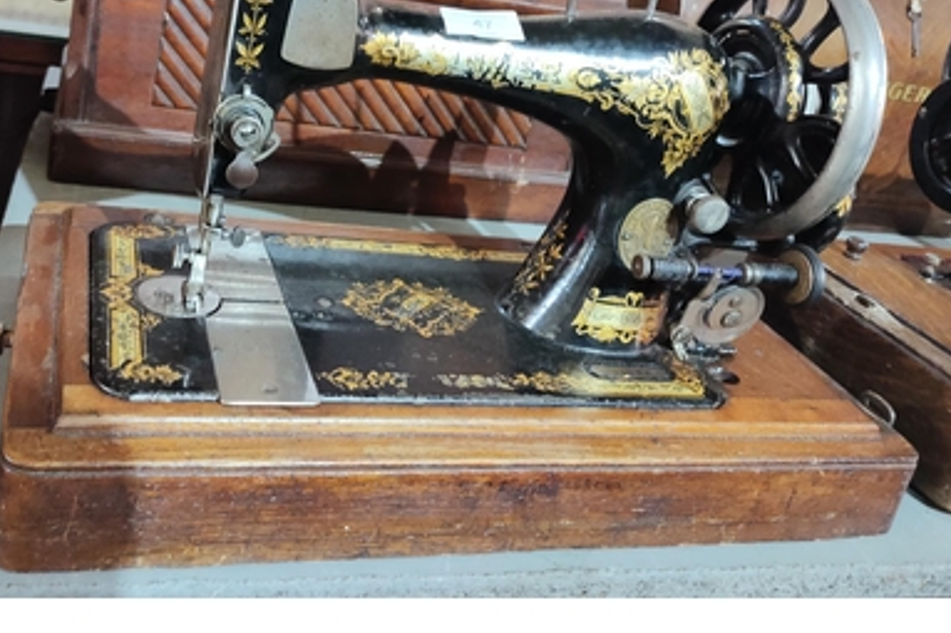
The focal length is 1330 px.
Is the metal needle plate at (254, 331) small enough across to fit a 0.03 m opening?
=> no
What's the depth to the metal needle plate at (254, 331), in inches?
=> I'd estimate 29.3 in.
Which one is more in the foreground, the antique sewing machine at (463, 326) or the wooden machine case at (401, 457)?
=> The wooden machine case is nearer the lens.
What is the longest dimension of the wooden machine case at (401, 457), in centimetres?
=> Probably 47.4 cm.
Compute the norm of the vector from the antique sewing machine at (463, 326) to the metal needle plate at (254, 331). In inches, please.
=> About 5.4 in apart.
